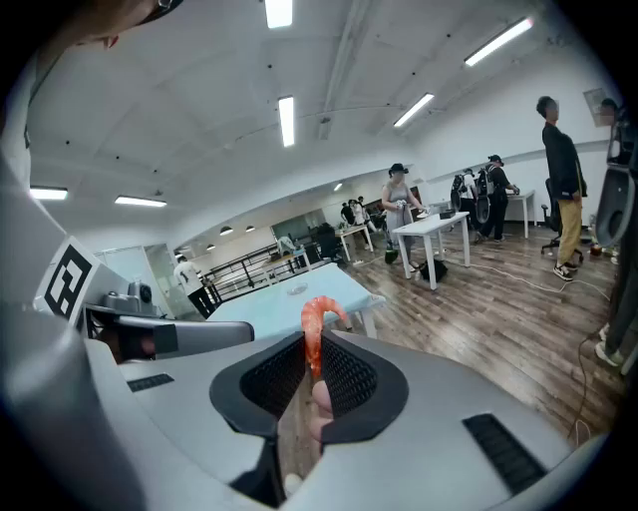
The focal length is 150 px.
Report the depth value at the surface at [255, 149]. The range from the camera to the surface at [255, 149] is 305 centimeters.
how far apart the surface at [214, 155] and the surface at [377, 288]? distance from the surface at [214, 155] to the surface at [377, 288] is roughly 422 centimeters
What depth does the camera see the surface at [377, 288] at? The camera depth at the surface at [377, 288] is 197 centimeters.
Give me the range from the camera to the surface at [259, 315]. Relative to the camera, the surface at [259, 315] sits at a depth of 86 centimeters.
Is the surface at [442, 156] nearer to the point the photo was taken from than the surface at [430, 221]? no
